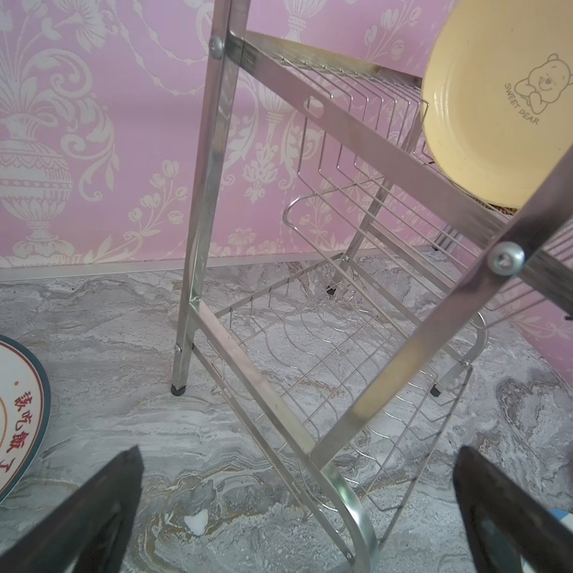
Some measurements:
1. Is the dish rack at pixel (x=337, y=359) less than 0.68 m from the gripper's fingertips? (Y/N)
Y
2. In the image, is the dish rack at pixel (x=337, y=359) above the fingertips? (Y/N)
Y
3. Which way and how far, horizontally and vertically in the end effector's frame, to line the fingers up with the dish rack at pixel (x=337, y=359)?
0.061 m to the right, 0.231 m down
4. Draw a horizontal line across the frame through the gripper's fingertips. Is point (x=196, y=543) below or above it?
below
